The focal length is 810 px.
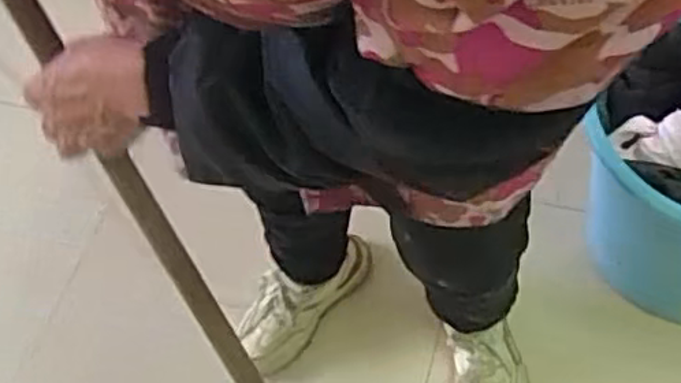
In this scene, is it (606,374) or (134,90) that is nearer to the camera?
(134,90)

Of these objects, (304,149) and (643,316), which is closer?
(304,149)

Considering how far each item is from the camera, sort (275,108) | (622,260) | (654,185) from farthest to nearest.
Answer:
(622,260), (654,185), (275,108)

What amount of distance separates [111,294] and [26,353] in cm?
16.5

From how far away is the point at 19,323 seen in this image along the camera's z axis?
1339 millimetres

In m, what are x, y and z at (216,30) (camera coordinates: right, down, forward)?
(-0.064, -0.084, 0.424)

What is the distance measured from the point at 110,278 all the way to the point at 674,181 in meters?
0.849

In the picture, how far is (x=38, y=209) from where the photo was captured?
4.855 feet

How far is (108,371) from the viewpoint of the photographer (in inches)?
48.02

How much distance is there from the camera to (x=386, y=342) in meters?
1.210

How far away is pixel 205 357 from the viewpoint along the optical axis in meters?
1.180

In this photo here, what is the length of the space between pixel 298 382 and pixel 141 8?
75.9 cm

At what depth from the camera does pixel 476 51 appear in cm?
27.8

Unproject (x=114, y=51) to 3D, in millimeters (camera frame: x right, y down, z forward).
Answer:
(-144, -90, 528)

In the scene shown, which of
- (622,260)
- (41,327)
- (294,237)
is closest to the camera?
(294,237)

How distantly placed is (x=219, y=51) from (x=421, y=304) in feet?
2.830

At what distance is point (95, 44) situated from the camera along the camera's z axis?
1.755 ft

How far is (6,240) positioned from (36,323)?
20.0 cm

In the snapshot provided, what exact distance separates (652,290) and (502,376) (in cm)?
25.5

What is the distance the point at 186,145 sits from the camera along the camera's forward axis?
0.464 meters

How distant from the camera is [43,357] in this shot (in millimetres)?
1278

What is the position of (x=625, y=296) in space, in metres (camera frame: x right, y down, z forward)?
(0.414, 0.151, 1.165)

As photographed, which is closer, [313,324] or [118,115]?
[118,115]
